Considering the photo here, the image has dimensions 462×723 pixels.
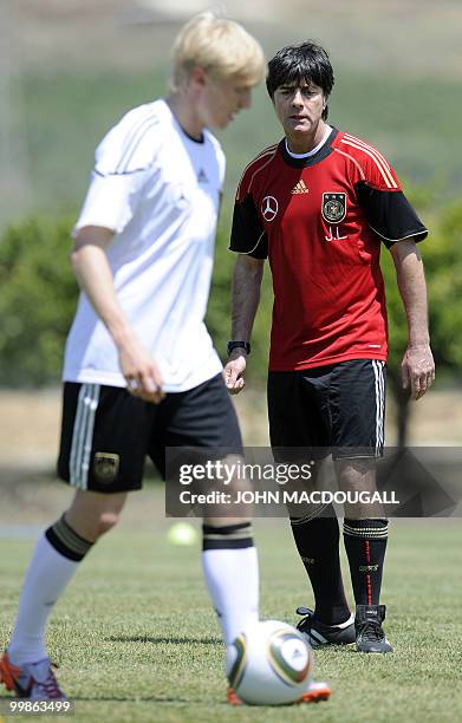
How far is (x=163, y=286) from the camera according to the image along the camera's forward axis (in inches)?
444

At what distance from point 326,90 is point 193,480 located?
4091 mm

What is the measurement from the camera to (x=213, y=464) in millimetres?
11492

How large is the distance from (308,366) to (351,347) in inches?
10.6

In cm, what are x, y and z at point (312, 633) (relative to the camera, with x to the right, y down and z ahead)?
(46, 152, 1612)

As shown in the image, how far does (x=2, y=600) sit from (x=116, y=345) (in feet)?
37.3

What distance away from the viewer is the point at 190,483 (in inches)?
473

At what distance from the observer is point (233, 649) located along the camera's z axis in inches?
447

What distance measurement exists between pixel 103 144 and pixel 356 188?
174 inches

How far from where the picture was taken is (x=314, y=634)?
16109 millimetres

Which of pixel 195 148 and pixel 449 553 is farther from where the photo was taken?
pixel 449 553

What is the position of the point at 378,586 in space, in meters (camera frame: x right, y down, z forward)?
(0.81, 1.23, 15.72)

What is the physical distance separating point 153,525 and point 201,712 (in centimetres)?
5754

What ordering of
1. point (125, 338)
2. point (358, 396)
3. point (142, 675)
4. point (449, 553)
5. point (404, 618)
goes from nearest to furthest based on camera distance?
point (125, 338), point (142, 675), point (358, 396), point (404, 618), point (449, 553)

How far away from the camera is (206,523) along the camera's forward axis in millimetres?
11695

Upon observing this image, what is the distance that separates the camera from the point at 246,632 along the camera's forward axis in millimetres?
11430

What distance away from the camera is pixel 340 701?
11641 mm

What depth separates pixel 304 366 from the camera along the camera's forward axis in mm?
15586

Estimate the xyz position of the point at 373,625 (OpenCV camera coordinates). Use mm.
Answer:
(762, 1407, 15359)

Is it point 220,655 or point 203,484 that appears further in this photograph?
point 220,655

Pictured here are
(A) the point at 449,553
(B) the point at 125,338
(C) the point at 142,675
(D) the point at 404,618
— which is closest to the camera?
(B) the point at 125,338

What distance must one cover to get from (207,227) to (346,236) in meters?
4.03

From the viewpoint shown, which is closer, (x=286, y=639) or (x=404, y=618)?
(x=286, y=639)
